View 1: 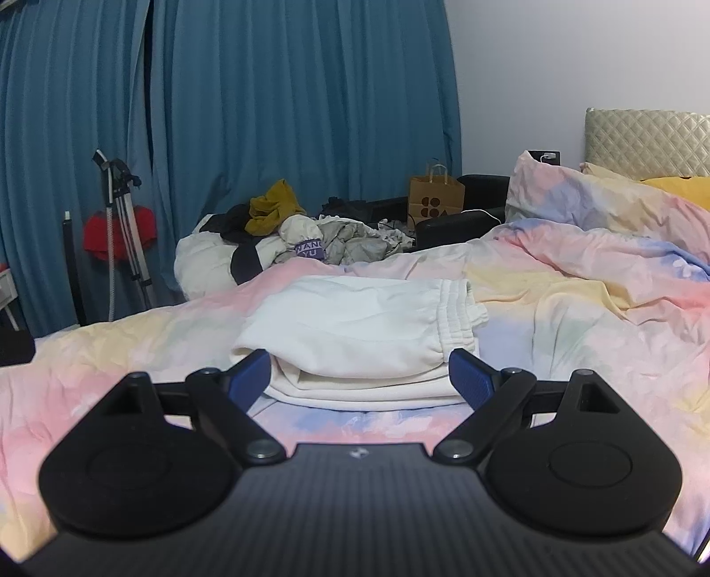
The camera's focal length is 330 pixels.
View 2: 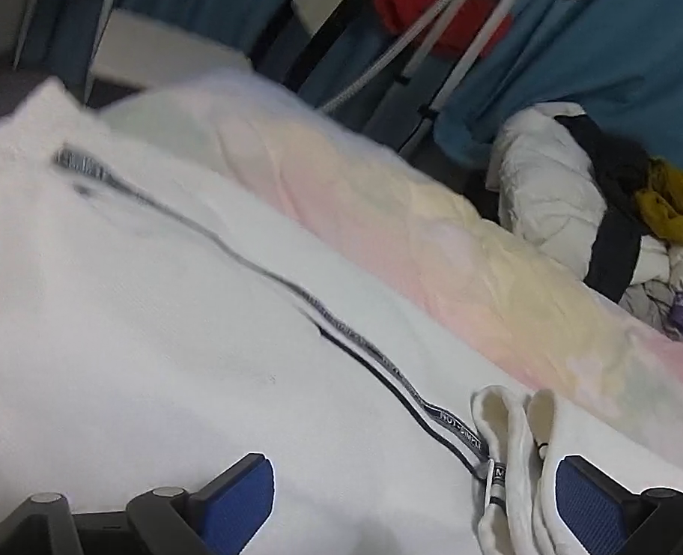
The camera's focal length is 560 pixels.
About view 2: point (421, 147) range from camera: 1.54 m
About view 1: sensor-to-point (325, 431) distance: 0.35 m
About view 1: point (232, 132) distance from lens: 1.45 m
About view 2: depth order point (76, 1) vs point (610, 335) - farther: Point (76, 1)
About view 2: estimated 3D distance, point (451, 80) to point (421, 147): 0.27 m
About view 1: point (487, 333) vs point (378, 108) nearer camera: Point (487, 333)
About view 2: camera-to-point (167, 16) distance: 1.57 m
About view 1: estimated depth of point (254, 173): 1.54 m
